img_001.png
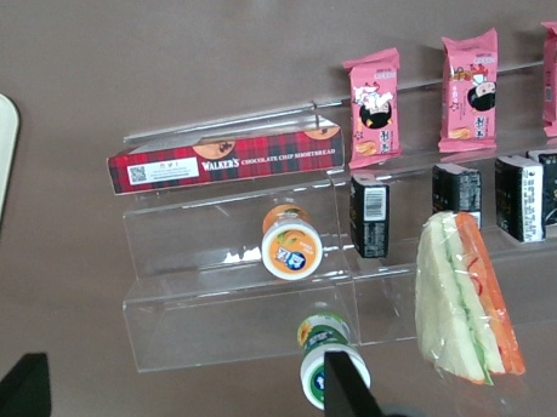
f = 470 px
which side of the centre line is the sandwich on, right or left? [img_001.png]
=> Right.
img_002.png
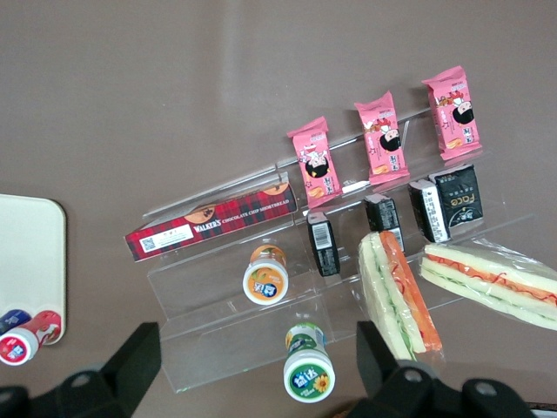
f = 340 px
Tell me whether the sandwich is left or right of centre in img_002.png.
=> Right.
